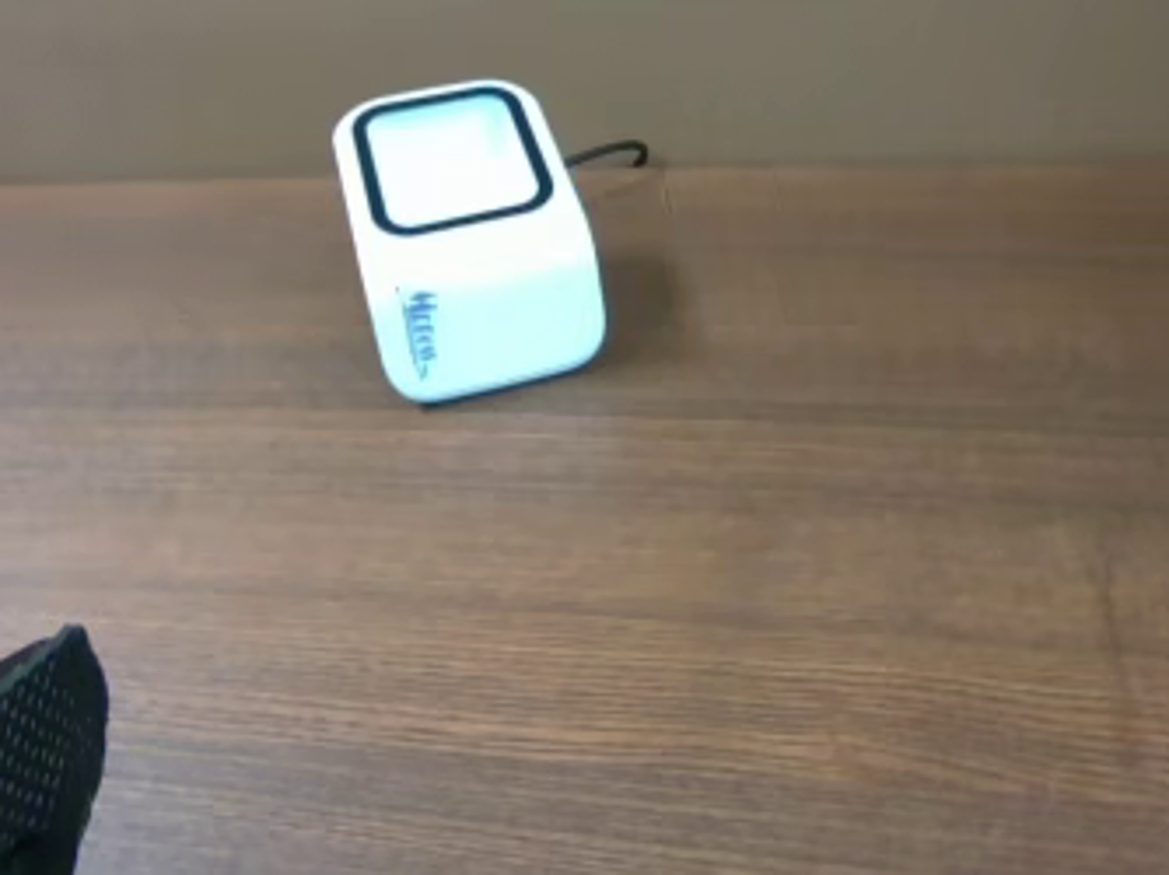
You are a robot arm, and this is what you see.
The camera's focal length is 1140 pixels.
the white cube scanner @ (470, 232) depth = 17.0 inches
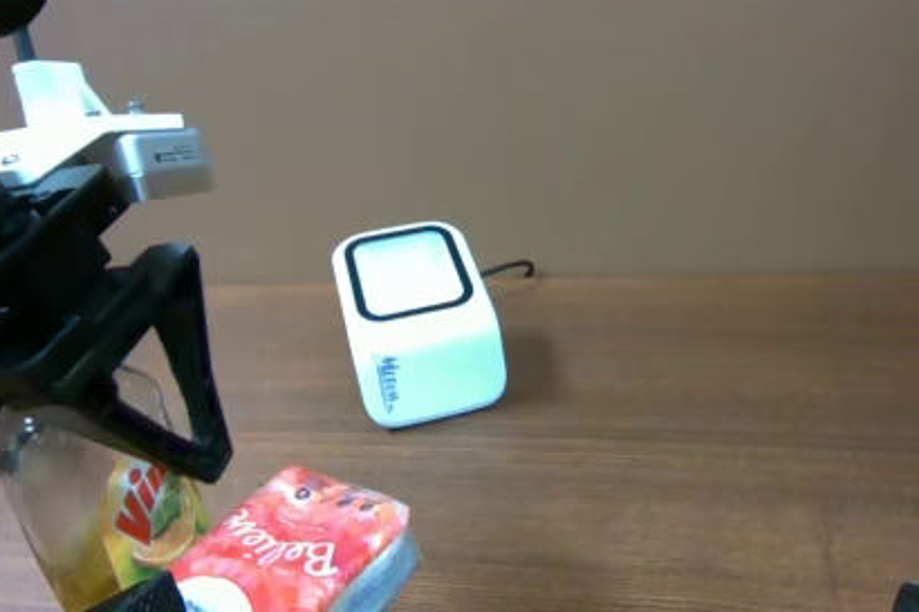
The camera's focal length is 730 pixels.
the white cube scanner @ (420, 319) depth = 17.0 inches
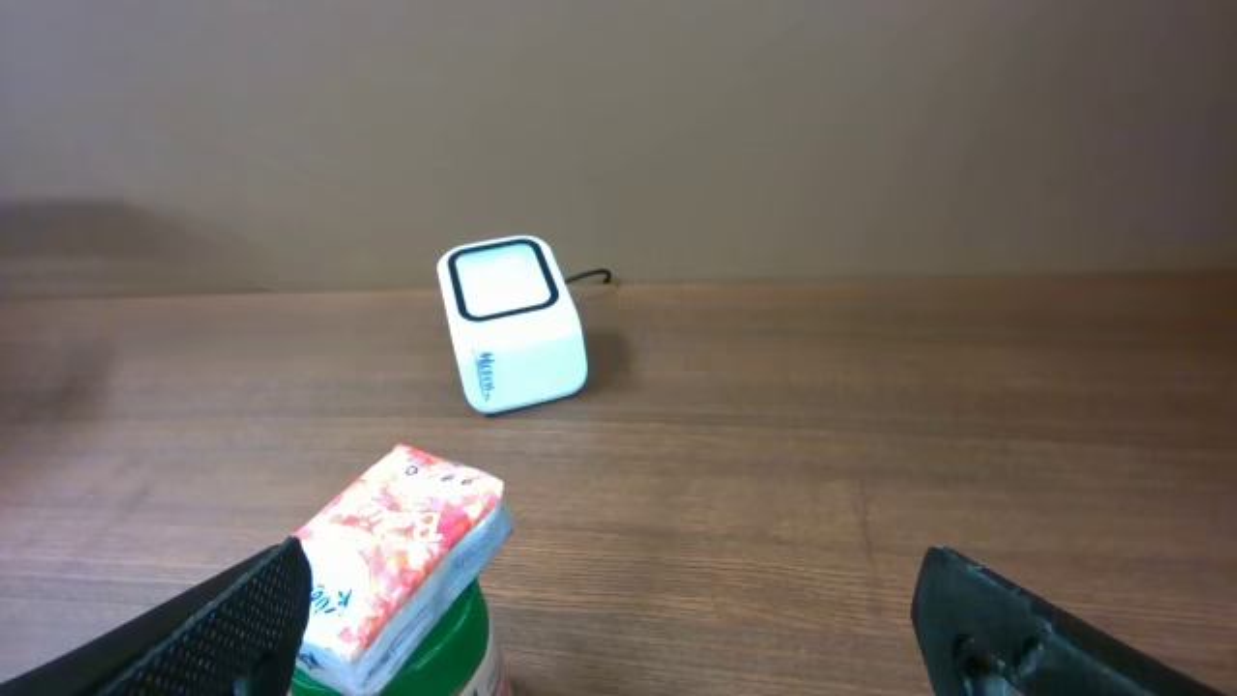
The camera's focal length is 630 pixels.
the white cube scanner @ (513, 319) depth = 17.0 inches
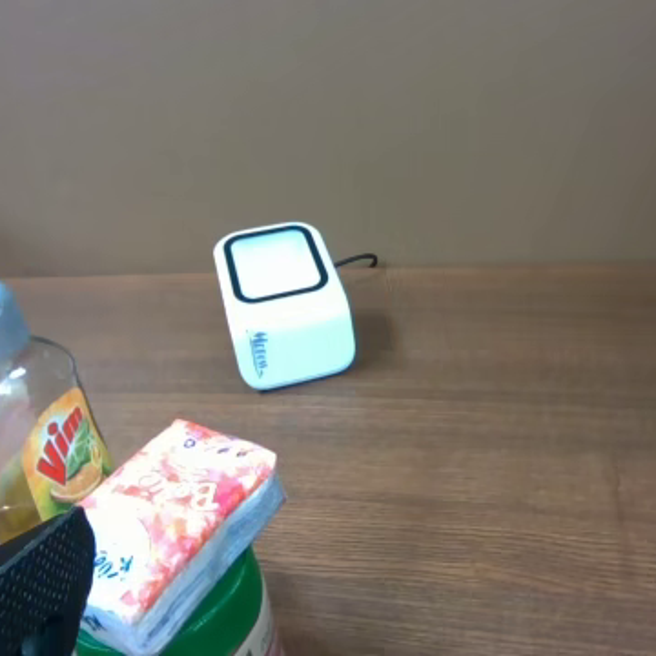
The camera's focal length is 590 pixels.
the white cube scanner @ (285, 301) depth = 17.0 inches
